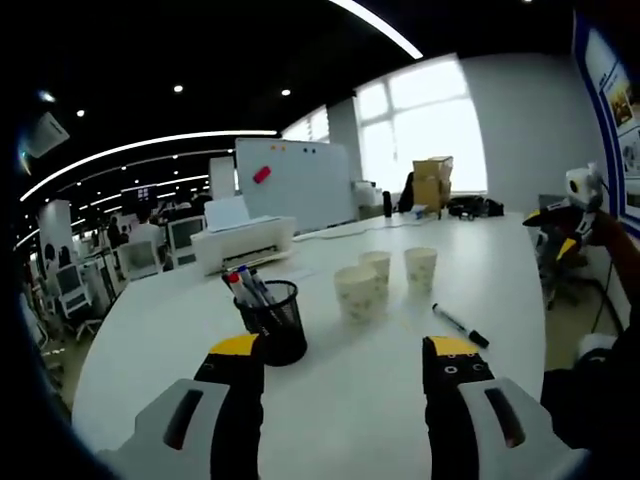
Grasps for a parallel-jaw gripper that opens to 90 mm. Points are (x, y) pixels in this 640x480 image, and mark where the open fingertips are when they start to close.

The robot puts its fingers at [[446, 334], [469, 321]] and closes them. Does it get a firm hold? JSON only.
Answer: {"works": true}

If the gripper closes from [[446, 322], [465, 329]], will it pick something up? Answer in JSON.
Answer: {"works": false, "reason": "finger_hits_object"}

